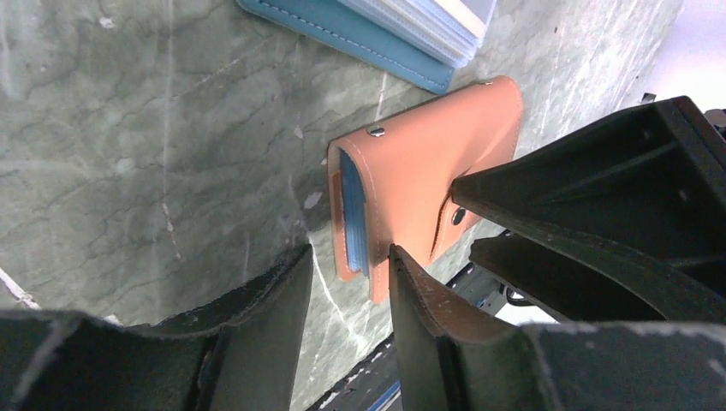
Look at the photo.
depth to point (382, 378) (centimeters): 27
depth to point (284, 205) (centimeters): 13
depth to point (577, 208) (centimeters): 13
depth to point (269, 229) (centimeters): 13
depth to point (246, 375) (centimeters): 7
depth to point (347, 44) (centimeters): 12
